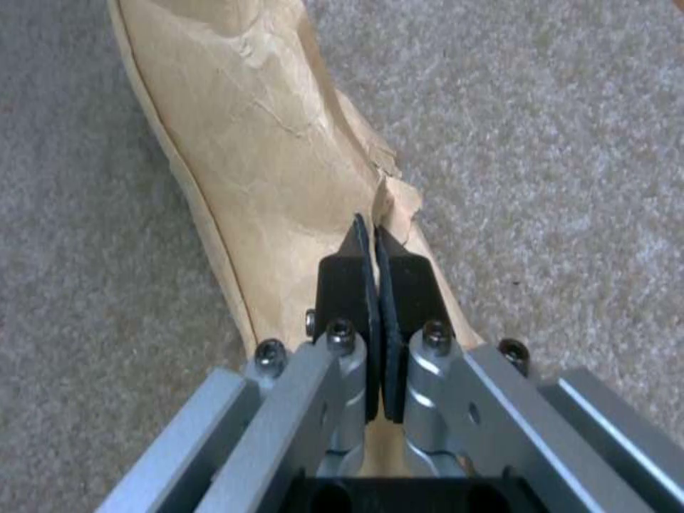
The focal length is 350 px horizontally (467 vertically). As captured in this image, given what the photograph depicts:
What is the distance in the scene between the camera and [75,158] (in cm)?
17.6

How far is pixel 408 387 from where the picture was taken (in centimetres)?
9.2

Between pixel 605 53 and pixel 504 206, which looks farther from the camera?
pixel 605 53

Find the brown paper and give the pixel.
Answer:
(270,164)

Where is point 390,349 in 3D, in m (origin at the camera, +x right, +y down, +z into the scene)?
(0.013, 0.019, 0.096)

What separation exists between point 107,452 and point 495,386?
142 millimetres

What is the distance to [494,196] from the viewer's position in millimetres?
166

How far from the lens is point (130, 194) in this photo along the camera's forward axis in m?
0.168

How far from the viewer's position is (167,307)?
5.91 inches

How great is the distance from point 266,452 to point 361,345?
3.5cm

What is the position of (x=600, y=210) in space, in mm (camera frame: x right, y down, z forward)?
(122, -16, 163)

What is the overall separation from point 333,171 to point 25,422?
14.4 centimetres

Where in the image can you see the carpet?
(569, 143)

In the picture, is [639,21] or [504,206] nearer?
[504,206]

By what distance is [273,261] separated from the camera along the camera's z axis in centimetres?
14.3

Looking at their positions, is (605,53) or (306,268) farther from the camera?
(605,53)

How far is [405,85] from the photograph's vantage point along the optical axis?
0.619ft

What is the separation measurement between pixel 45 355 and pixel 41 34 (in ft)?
0.502

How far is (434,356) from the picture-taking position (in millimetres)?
86
